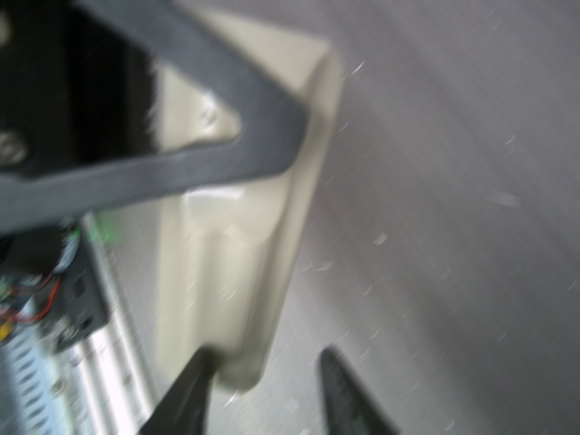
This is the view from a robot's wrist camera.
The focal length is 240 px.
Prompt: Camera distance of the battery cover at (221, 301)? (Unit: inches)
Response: ~3.1 in

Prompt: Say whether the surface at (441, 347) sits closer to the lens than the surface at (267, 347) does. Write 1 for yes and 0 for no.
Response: 0

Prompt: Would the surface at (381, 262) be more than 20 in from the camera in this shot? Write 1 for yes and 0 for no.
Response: 0

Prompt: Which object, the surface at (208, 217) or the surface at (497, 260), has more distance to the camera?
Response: The surface at (497, 260)

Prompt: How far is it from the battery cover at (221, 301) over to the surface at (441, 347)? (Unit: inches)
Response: ~8.9 in

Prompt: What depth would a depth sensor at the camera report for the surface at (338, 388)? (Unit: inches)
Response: ~2.9 in

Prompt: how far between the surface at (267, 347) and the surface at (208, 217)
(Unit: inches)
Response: ~2.1 in

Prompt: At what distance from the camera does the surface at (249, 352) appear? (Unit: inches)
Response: ~3.5 in

